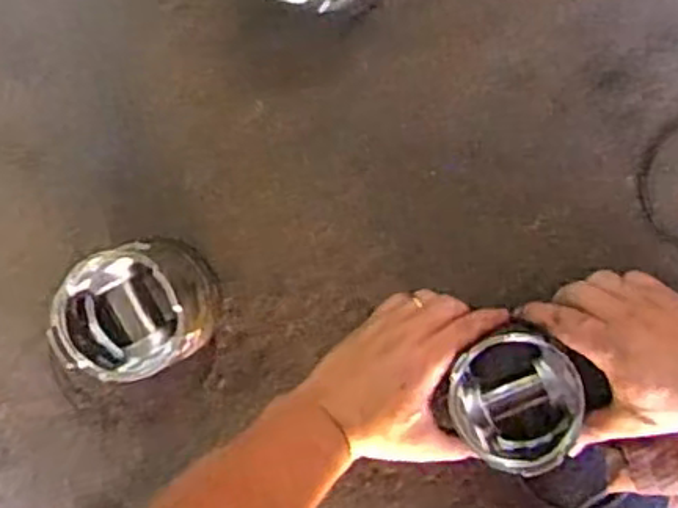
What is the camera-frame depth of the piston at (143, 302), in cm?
64.8
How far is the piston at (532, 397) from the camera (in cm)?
62.6
